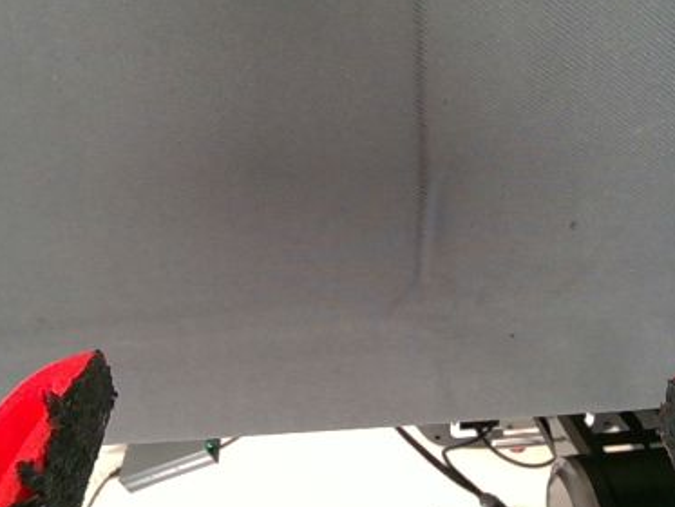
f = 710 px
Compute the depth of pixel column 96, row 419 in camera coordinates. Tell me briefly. Maybe 9.3 cm.
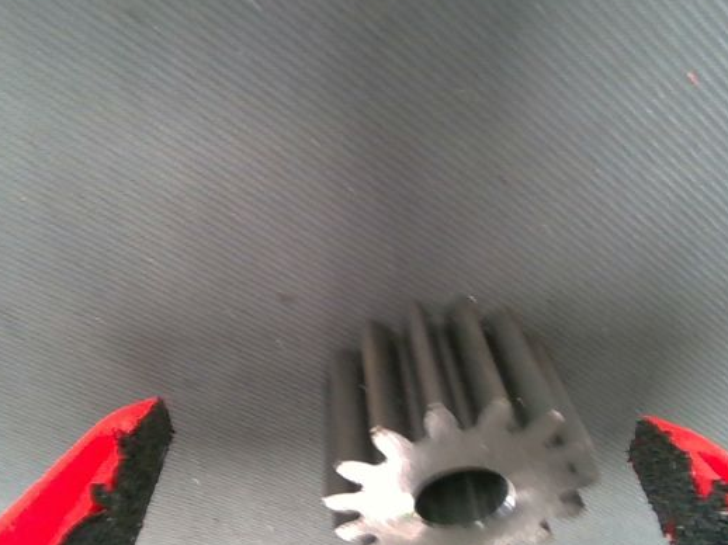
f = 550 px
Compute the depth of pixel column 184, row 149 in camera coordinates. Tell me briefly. Maybe 7.5 cm.
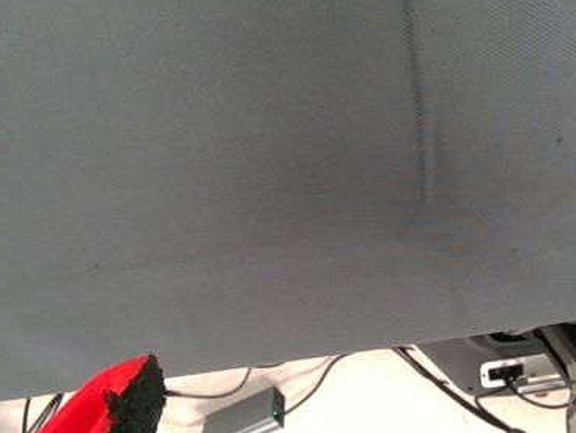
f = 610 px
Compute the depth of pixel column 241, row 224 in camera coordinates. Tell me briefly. Maybe 22.7 cm.
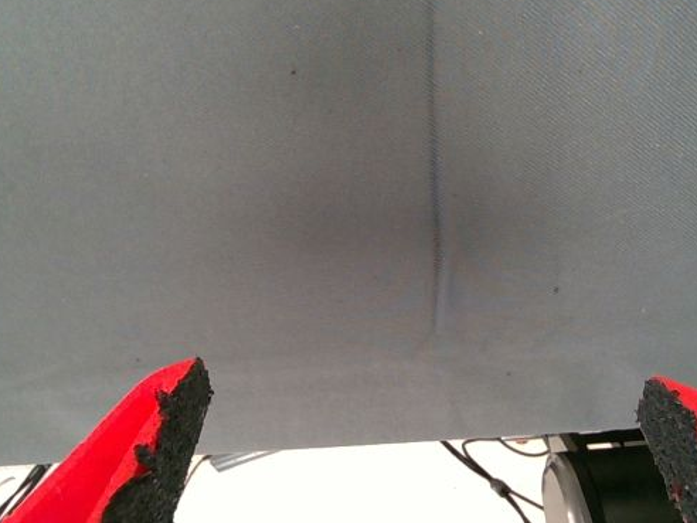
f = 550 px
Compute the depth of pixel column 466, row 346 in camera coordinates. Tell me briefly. Maybe 23.1 cm.
